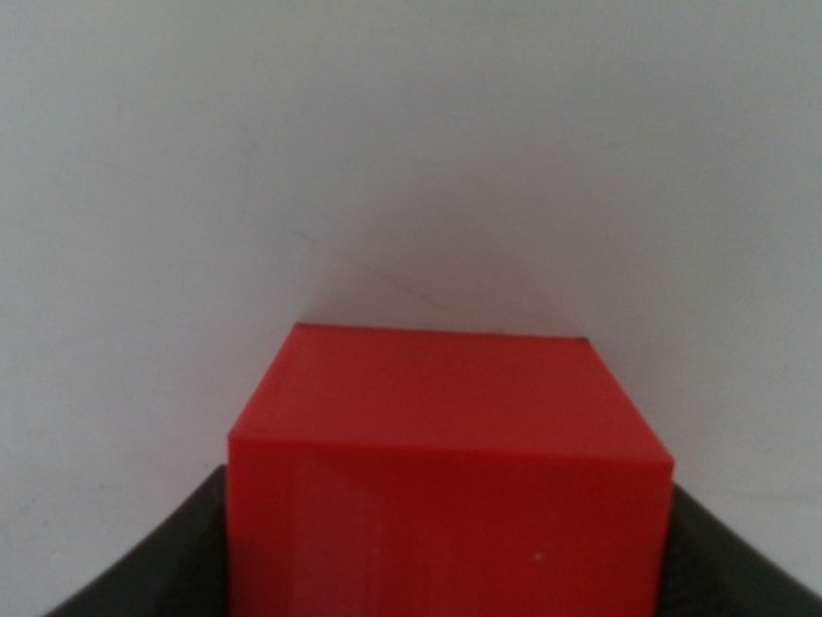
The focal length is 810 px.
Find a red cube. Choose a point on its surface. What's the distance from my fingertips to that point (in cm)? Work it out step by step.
Where the fingertips would meet: pixel (425, 536), depth: about 11.9 cm
Red cube: pixel (452, 464), depth: about 9.2 cm
Forward = object depth - fingertip depth = 9.2 - 11.9 = -2.7 cm
Right of the fingertips: about 0.1 cm
Down from the fingertips: about -1.5 cm
Total distance = sqrt(forward^2 + right^2 + down^2) = sqrt((-2.7)^2 + 0.1^2 + (-1.5)^2) = 3.1 cm
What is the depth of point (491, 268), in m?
0.137
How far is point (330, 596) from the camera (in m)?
0.097
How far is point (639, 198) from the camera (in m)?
0.134
